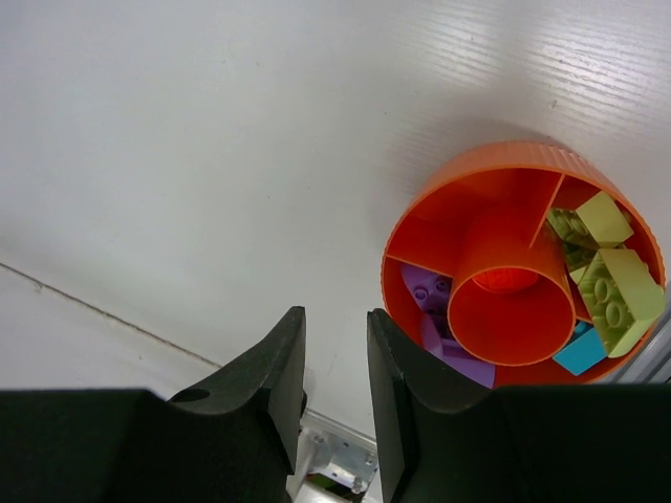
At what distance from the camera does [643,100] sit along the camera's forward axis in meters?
0.250

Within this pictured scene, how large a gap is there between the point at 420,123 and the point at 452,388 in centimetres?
25.5

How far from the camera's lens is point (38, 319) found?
570 mm

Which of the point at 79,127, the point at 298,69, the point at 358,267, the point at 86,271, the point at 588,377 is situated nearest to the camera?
the point at 588,377

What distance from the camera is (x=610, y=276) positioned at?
212 millimetres

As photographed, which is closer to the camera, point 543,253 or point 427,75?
point 543,253

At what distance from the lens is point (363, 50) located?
29.0 centimetres

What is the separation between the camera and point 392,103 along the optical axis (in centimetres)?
29.8

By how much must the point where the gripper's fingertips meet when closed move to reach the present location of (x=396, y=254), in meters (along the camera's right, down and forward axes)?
(0.035, -0.023, 0.097)

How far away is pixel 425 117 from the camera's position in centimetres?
29.6

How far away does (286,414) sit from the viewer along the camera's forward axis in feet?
0.302

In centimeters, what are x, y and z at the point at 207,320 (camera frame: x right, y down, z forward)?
(-15.3, 7.1, 46.3)

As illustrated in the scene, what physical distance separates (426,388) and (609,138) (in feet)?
0.867

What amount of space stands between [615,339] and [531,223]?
0.234ft

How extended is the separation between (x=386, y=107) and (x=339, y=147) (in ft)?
0.159

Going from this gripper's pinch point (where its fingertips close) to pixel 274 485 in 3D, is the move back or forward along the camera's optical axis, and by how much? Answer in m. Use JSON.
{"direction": "back", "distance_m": 0.074}

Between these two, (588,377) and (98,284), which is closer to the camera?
(588,377)

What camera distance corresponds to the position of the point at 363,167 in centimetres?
32.7

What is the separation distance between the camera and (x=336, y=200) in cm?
34.7

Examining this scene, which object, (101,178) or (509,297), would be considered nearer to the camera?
(509,297)

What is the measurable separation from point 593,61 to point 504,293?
15.5cm

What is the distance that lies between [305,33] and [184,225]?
8.67 inches

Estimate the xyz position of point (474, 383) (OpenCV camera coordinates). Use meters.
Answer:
(0.026, 0.025, 0.081)

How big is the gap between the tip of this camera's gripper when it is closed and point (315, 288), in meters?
0.247

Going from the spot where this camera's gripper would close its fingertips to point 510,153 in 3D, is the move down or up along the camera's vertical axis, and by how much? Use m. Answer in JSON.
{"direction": "up", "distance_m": 0.078}

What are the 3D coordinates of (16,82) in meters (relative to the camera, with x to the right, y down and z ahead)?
(-0.325, -0.174, 0.406)

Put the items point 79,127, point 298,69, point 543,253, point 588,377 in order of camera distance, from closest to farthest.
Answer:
point 543,253
point 588,377
point 298,69
point 79,127
